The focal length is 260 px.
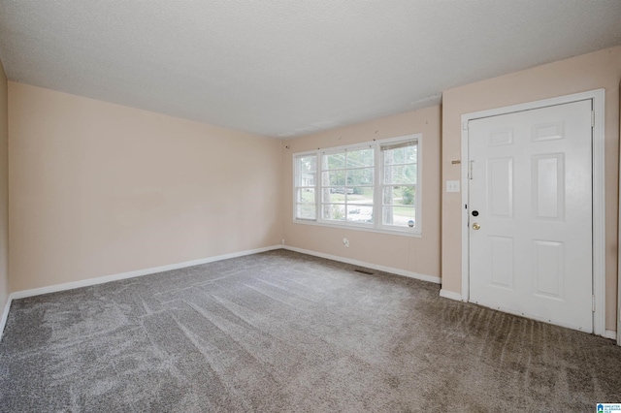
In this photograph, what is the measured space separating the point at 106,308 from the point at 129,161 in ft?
7.22

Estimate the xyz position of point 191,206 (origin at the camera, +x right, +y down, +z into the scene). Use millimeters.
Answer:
(-2185, 9, 4691)

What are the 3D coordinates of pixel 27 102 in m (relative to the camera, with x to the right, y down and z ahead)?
(-3.52, -1.30, 3.18)

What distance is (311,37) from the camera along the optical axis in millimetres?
2180

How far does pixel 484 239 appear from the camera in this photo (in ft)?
9.92

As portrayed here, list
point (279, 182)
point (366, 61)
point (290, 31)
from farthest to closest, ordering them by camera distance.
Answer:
point (279, 182) > point (366, 61) > point (290, 31)

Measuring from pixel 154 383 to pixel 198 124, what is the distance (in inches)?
164

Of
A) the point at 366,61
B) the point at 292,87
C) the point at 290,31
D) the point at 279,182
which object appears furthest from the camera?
the point at 279,182

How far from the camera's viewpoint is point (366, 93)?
3.38 metres

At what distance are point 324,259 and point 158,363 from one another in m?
3.57

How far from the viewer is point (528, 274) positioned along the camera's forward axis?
9.00 ft

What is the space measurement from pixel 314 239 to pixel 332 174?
1481 mm

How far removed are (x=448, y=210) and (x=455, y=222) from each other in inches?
6.6

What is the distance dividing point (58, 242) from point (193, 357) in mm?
2866

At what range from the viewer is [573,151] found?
2.49 m

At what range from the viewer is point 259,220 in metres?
5.82

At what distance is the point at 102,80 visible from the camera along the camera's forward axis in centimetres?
302

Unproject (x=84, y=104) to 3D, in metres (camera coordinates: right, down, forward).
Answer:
(-3.16, -1.43, 3.57)

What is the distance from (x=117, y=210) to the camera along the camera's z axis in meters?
3.87

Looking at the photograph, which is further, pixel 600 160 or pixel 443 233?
pixel 443 233

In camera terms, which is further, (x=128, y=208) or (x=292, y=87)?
(x=128, y=208)

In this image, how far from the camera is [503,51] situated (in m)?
2.39
